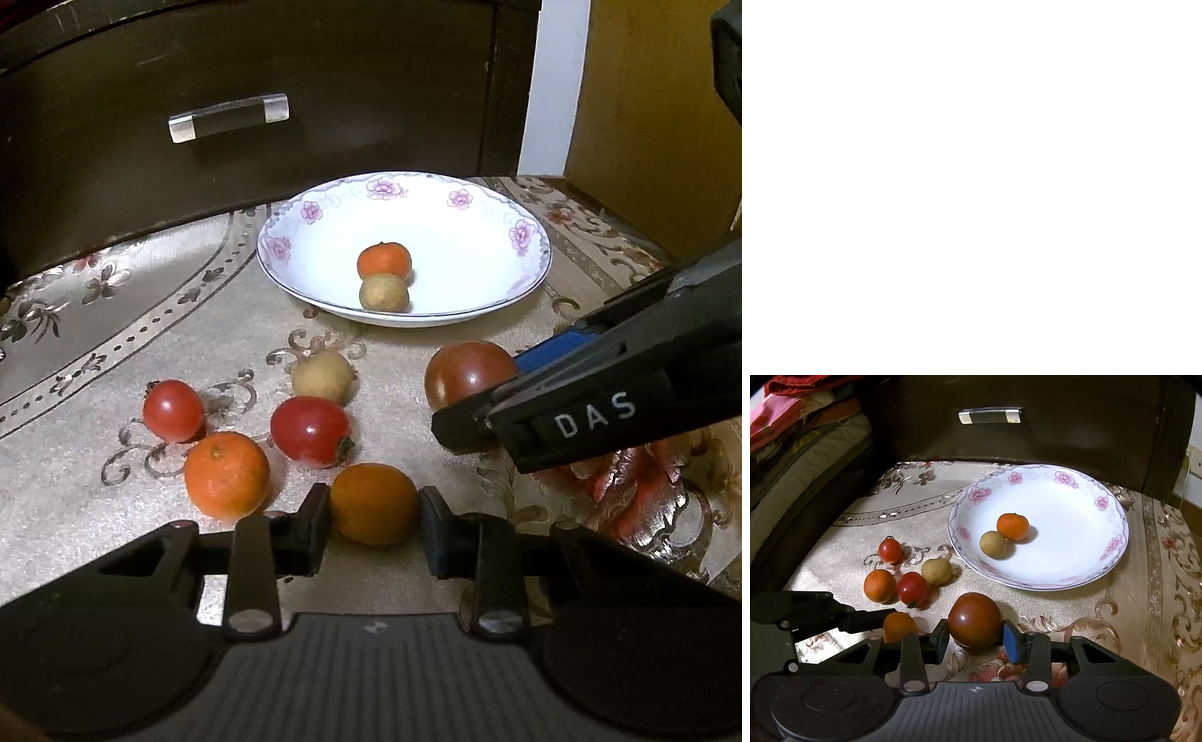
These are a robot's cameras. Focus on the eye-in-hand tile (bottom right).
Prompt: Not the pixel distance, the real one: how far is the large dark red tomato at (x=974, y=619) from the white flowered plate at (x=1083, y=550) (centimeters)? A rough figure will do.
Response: ~13 cm

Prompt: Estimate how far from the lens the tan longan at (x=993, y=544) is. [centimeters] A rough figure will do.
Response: ~18 cm

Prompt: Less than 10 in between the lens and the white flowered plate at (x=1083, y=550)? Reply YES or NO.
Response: YES

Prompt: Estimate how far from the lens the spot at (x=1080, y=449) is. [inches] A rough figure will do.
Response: ~9 in

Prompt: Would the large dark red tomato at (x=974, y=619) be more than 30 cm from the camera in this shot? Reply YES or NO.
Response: NO

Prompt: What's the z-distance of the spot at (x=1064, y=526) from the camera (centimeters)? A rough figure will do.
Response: ~20 cm

